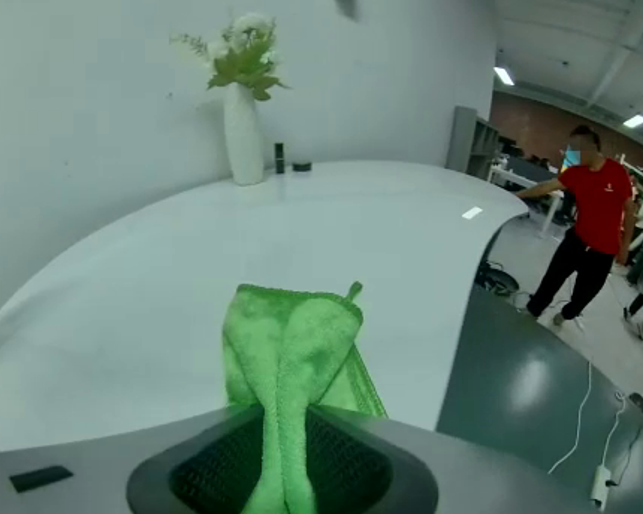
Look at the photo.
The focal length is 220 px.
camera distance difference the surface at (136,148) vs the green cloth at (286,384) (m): 0.278
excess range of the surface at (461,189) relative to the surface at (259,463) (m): 0.450
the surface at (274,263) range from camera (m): 0.217
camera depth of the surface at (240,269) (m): 0.207
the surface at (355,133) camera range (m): 0.790
